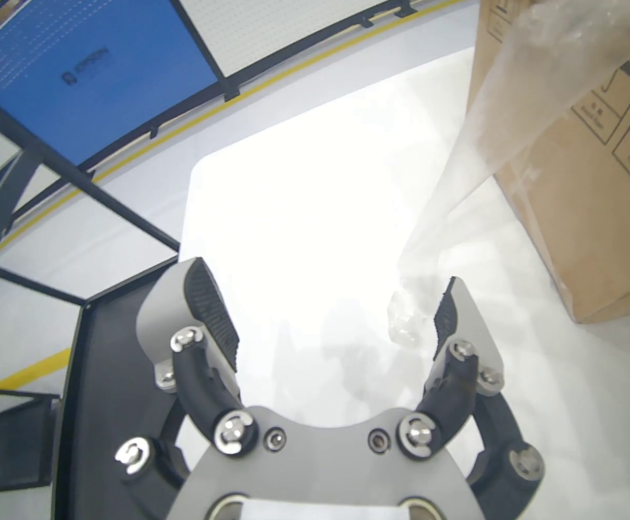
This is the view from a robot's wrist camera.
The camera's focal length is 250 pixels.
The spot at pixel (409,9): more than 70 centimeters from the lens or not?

Yes

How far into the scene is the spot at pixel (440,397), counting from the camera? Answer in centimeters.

It's roughly 6.6 centimeters from the lens.

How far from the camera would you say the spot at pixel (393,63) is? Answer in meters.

Close to 1.490 meters.

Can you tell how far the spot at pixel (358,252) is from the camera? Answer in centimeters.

Its depth is about 24.7 centimeters.

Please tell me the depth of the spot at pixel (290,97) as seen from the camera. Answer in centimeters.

It's about 166.4 centimeters away.

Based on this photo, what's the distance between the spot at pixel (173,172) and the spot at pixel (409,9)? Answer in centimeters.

Best guess: 206.0 centimeters.

